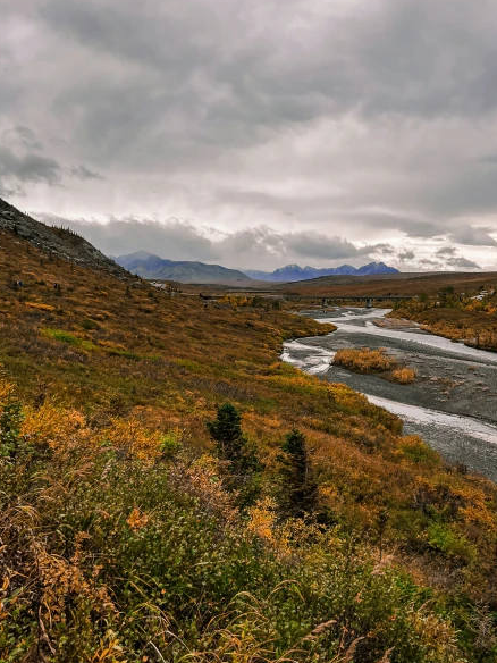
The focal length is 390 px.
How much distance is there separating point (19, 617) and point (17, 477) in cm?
200

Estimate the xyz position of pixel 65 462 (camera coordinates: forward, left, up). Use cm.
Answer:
(627, 287, -206)

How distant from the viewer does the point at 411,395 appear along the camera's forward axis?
1324 inches

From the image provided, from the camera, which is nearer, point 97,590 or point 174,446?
point 97,590

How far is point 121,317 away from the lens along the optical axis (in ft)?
144

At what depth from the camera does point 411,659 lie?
160 inches

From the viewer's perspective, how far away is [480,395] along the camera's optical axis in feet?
106

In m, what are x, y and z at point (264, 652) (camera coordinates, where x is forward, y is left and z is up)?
(3.62, -0.15, -2.92)

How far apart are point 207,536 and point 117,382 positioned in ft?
51.1

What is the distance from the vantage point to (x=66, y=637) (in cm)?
282

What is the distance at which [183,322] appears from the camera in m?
53.6

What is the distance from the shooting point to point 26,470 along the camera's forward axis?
537cm

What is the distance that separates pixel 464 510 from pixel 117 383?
1556 cm

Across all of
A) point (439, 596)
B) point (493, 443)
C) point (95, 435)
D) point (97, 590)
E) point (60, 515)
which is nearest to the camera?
point (97, 590)

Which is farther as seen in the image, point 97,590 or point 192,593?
point 192,593

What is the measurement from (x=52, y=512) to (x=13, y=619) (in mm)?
1408

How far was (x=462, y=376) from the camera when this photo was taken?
3804 centimetres

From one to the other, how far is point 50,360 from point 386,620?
18413 millimetres

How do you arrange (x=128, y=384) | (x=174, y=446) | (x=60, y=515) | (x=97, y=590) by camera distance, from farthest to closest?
(x=128, y=384), (x=174, y=446), (x=60, y=515), (x=97, y=590)

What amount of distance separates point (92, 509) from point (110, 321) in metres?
37.3

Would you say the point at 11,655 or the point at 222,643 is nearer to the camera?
the point at 11,655

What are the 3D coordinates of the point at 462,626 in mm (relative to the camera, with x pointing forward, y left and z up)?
(7497, -4115, -5661)

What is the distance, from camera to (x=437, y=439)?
23847 millimetres
